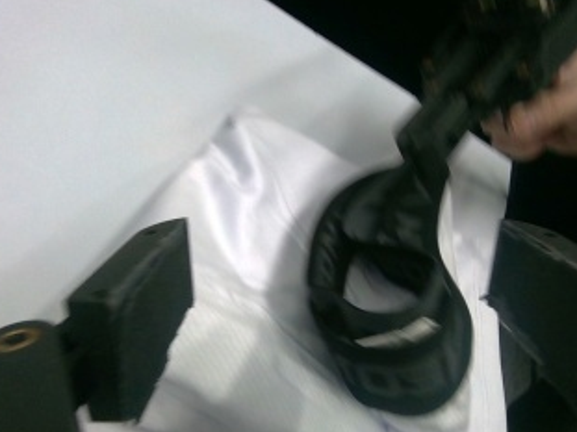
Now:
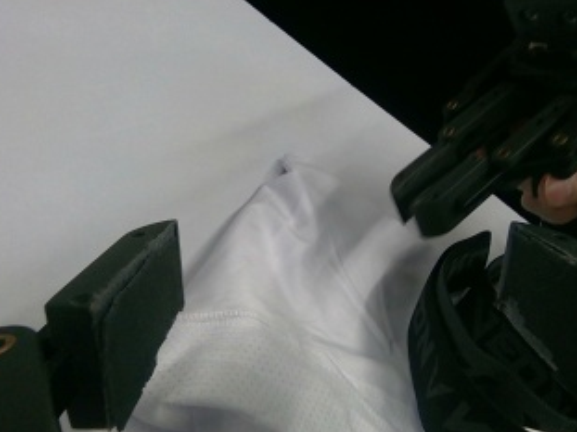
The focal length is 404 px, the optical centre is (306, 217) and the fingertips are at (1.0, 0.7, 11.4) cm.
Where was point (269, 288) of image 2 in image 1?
[207, 243]
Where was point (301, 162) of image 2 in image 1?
[250, 113]
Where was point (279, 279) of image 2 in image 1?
[216, 232]
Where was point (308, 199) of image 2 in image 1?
[253, 149]
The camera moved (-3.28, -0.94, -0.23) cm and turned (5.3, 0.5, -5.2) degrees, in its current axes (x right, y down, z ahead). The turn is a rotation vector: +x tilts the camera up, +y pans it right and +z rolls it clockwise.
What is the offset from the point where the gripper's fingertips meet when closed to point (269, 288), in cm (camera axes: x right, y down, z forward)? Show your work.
Match in image 1: (207, 243)
Lens distortion: small
With the camera's turn undone = (207, 243) rotated by (-5.3, -0.5, 5.2) degrees = (199, 272)
Disparity in x = 199 − 269 = -70 px
Pixels from centre = 199 − 306 = -107 px
Depth = (focal length × move right − pixels from centre × move ahead) ÷ disparity = (404 × (-3.28) − (-107) × (-0.23)) ÷ (-70) = (-1325.12 − 24.61) ÷ (-70) = -1349.73 ÷ (-70) = 19.3 cm
Right of the camera = (x − centre x) × depth ÷ focal length = (269 − 306) × 19.3 ÷ 404 = -1.8 cm
Down from the camera = (y − centre y) × depth ÷ focal length = (288 − 217) × 19.3 ÷ 404 = 3.4 cm
From the fingertips = (right, down, depth) − fingertips = (-1.8, 3.4, 19.3) − (1.0, 0.7, 11.4) = (-2.8, 2.7, 7.9) cm
Between the fingers? no
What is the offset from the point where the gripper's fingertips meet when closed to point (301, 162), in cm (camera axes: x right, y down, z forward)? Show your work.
Match in image 1: (250, 113)
Lens distortion: small
With the camera's turn undone = (250, 113) rotated by (-5.3, -0.5, 5.2) degrees = (255, 147)
Disparity in x = 255 − 301 = -46 px
Pixels from centre = 255 − 306 = -51 px
Depth = (focal length × move right − pixels from centre × move ahead) ÷ disparity = (404 × (-3.28) − (-51) × (-0.23)) ÷ (-46) = (-1325.12 − 11.73) ÷ (-46) = -1336.85 ÷ (-46) = 29.1 cm
Right of the camera = (x − centre x) × depth ÷ focal length = (301 − 306) × 29.1 ÷ 404 = -0.4 cm
Down from the camera = (y − centre y) × depth ÷ focal length = (162 − 217) × 29.1 ÷ 404 = -4.0 cm
From the fingertips = (right, down, depth) − fingertips = (-0.4, -4.0, 29.1) − (1.0, 0.7, 11.4) = (-1.4, -4.7, 17.7) cm
Between the fingers? no
